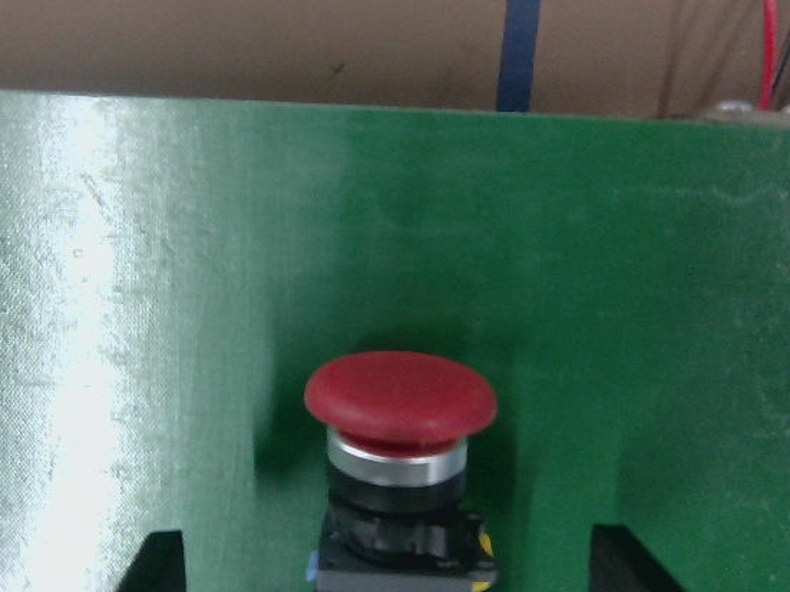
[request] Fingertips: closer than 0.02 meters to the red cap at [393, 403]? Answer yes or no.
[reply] no
